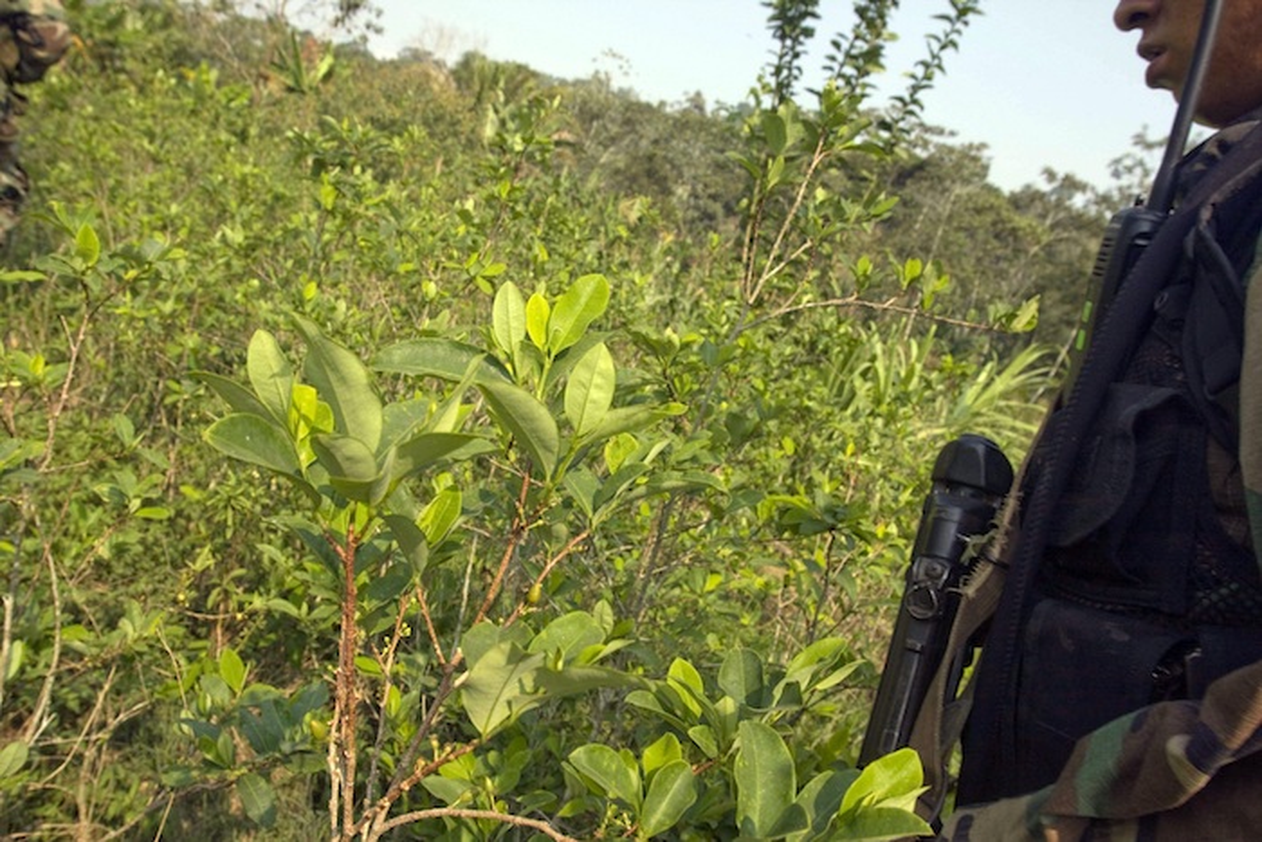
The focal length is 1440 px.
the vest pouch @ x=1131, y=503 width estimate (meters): 0.090
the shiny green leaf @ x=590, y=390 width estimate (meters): 0.028
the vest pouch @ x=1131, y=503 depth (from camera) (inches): 38.2
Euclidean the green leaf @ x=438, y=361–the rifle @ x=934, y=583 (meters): 0.427
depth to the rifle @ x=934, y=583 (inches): 42.8
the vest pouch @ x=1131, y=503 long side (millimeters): 150
